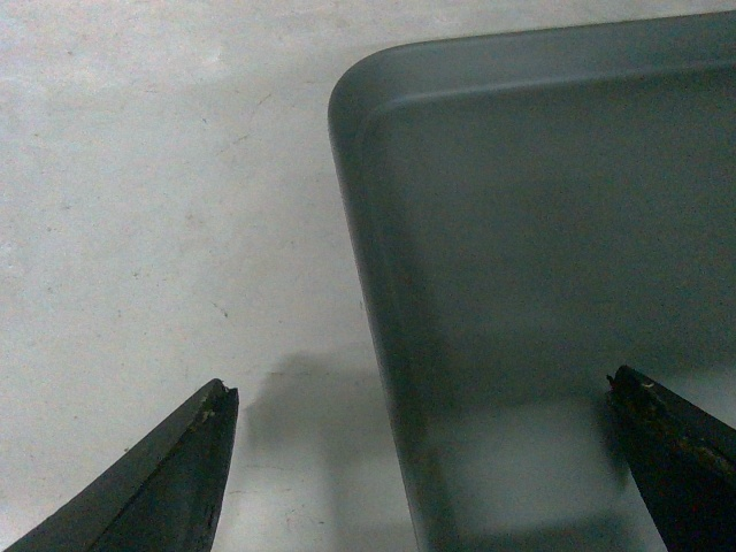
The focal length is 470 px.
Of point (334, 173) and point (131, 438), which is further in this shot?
point (334, 173)

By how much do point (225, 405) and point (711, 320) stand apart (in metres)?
0.121

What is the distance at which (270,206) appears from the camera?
0.443ft

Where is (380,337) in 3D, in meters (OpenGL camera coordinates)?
(0.001, -0.012, -0.107)

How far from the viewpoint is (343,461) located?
0.329ft

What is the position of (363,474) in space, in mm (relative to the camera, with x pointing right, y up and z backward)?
(-2, -41, -99)

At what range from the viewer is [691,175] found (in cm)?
14.5

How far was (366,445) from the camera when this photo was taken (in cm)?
10.2

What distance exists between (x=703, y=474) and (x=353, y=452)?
64 mm

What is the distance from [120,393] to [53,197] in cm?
6.9

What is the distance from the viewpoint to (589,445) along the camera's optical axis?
9.9cm

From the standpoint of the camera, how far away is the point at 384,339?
0.108 meters

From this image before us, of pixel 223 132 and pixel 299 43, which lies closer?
pixel 223 132

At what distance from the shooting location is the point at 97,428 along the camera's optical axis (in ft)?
0.342

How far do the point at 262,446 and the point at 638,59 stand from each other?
17.5 cm

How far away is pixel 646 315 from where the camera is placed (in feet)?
0.388

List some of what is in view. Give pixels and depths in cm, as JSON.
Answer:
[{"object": "tray", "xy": [552, 230], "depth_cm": 13.0}]

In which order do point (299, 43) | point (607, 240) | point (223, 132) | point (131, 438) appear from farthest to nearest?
point (299, 43), point (223, 132), point (607, 240), point (131, 438)
